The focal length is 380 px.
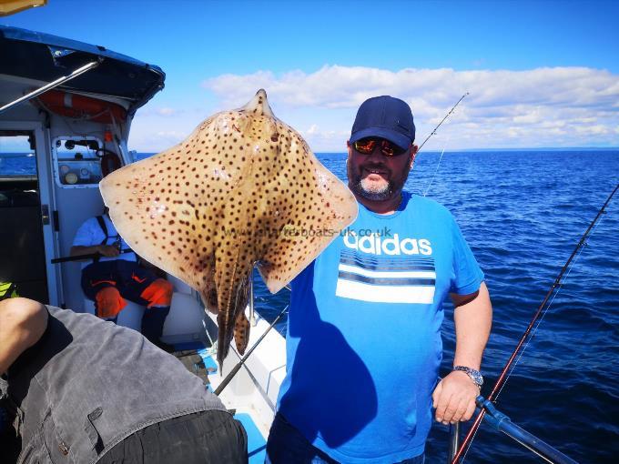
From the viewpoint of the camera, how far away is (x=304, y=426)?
2.35 m

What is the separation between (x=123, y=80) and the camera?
17.1 feet

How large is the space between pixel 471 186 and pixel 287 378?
133 ft

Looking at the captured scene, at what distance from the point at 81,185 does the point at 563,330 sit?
11.5 m

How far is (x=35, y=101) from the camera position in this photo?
608 cm

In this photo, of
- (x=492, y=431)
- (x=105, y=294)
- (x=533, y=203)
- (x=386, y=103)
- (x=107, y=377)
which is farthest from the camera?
(x=533, y=203)

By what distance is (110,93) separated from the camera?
578 centimetres

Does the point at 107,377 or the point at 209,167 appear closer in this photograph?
the point at 209,167

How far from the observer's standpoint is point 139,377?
216 cm

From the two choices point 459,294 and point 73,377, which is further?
point 459,294

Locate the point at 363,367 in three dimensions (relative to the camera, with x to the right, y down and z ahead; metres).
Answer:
(0.34, 0.85, 2.37)

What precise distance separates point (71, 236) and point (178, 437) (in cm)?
616

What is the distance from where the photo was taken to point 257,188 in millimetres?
1772

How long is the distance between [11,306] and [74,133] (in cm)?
560

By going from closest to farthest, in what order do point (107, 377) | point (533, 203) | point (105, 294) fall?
point (107, 377)
point (105, 294)
point (533, 203)

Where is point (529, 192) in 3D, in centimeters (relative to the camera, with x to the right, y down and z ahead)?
(1954, -352, 3369)

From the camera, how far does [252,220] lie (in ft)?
5.80

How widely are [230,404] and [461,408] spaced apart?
3426mm

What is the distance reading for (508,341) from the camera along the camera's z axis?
899 centimetres

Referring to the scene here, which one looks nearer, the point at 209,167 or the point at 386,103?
the point at 209,167

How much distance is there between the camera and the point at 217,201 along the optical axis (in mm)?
1727

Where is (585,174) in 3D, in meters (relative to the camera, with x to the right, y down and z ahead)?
(40.67, -8.51, 55.78)

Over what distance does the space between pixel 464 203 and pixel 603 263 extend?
14.1 metres
